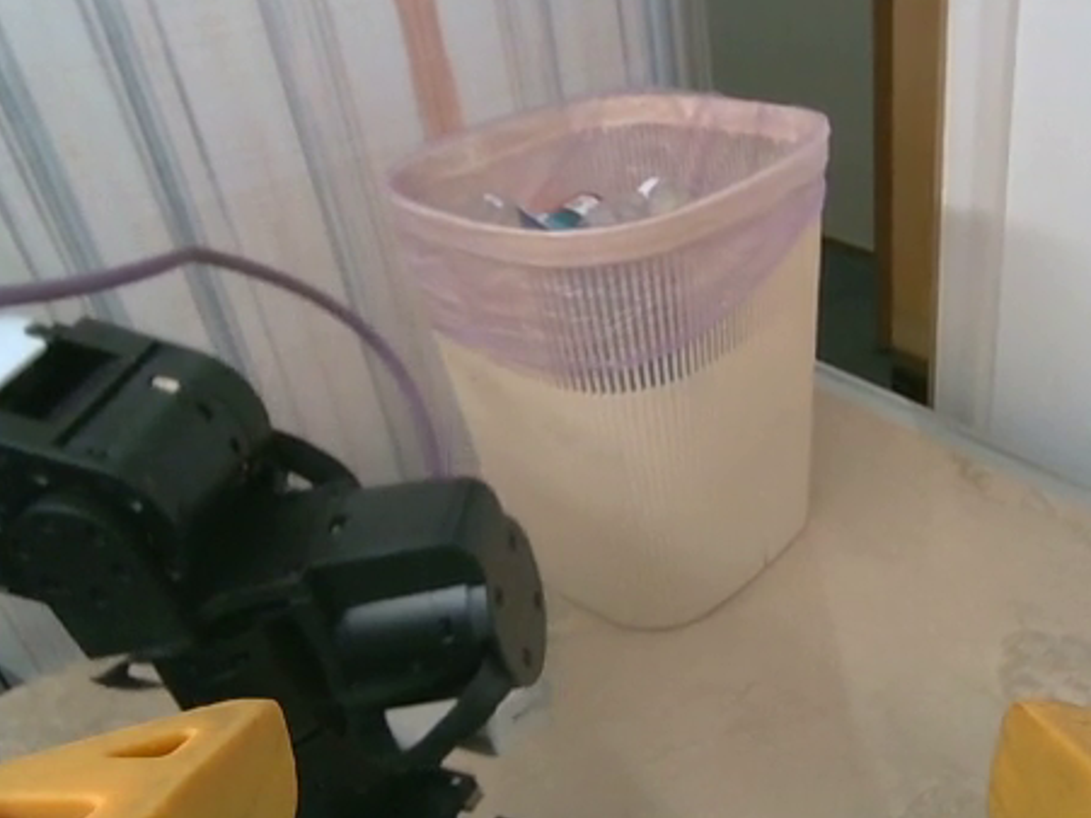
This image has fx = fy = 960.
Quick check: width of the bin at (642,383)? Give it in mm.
245 millimeters.
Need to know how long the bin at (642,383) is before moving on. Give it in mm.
380 millimeters.
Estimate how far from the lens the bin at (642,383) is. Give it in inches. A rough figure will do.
22 inches.
